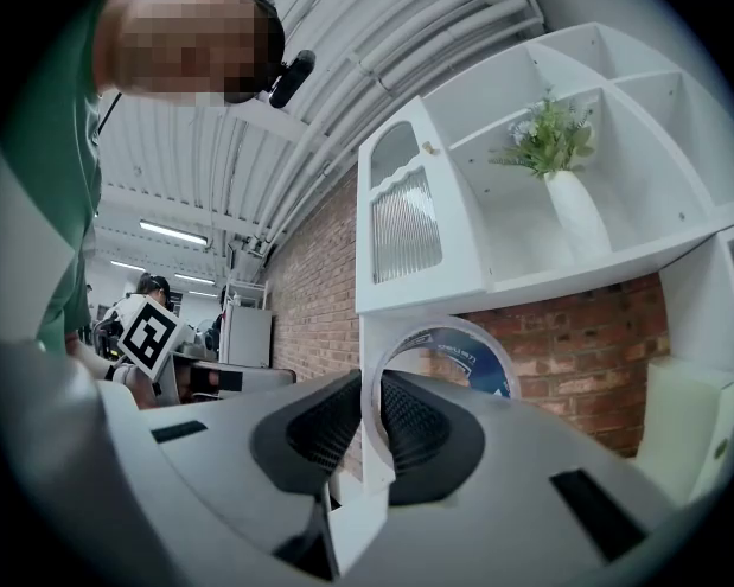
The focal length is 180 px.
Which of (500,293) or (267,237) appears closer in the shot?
(500,293)

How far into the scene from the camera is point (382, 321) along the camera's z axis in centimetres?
48.8

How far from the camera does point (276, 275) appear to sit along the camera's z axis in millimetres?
2538

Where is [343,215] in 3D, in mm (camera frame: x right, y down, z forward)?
(-180, -590, 1282)

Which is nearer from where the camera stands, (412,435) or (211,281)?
(412,435)

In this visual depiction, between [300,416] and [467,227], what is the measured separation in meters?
0.314

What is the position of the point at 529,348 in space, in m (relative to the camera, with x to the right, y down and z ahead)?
(0.448, 0.155, 0.386)

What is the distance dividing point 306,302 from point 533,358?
151.6 cm

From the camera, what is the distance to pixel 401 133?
0.424 m

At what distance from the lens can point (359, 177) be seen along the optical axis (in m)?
0.546

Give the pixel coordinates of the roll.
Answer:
[464,351]

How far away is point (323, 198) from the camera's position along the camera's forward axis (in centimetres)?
168.7

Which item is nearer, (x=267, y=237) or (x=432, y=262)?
(x=432, y=262)

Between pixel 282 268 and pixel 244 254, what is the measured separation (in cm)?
144.0

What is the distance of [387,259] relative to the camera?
0.401 meters

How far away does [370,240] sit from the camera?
45.0cm

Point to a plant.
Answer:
(547, 138)

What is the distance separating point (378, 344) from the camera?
0.466 m

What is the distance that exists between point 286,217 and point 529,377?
2380 millimetres
